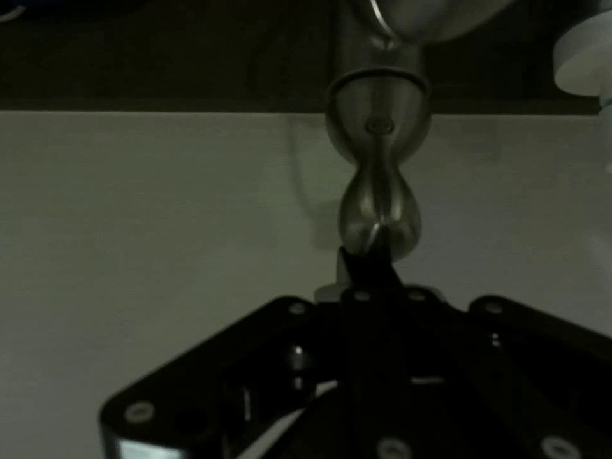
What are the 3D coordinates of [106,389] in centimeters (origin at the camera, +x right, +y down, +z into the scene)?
(-14.9, 11.9, 34.1)

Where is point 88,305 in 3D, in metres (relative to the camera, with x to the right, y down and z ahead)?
(-0.163, 0.057, 0.343)

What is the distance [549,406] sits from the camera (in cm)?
8.0

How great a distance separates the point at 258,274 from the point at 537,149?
209mm

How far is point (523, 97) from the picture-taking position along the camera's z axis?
1.000ft

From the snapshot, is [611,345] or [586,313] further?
[586,313]

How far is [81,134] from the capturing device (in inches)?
13.76

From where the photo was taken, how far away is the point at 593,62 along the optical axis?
232 millimetres

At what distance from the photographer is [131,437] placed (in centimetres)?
7.8

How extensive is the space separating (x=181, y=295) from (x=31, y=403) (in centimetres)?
14.0

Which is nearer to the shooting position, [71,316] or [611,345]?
[611,345]

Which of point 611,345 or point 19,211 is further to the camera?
point 19,211

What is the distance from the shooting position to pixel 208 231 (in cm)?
34.1

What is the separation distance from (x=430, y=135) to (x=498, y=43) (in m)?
0.077

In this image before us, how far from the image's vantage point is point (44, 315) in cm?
34.4

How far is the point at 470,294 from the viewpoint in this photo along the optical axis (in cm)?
32.5

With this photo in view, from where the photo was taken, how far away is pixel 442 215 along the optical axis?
0.328 m

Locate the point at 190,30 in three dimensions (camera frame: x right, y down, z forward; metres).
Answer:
(-0.078, -0.135, 0.312)

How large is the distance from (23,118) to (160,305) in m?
0.182

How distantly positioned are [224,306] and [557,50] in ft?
0.836

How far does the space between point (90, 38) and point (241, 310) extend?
8.73 inches
